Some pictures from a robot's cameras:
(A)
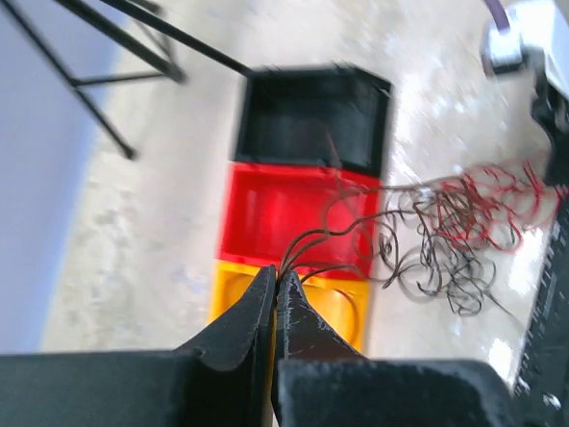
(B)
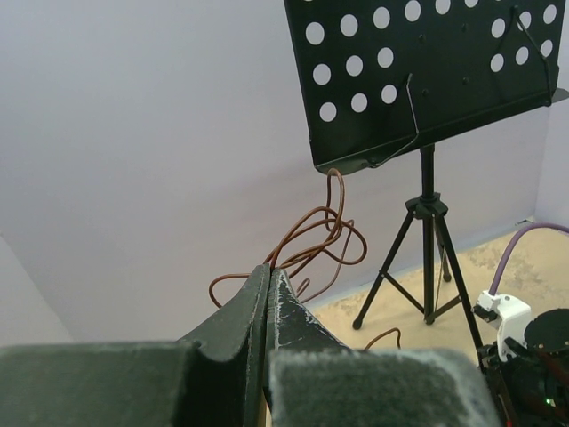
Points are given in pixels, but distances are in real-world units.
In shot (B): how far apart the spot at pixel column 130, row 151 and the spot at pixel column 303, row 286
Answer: I get 46.8 cm.
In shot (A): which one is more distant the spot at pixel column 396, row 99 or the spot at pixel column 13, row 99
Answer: The spot at pixel column 13, row 99, by depth.
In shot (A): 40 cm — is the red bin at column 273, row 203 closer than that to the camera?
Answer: No.
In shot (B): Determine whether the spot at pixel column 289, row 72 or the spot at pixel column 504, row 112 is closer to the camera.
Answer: The spot at pixel column 504, row 112 is closer.
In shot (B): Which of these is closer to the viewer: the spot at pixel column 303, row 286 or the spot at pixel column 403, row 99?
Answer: Closer: the spot at pixel column 403, row 99
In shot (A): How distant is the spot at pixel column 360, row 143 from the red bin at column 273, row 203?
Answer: That's roughly 14.3 cm.
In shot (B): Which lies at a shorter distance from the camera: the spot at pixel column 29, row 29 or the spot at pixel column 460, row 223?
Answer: the spot at pixel column 29, row 29
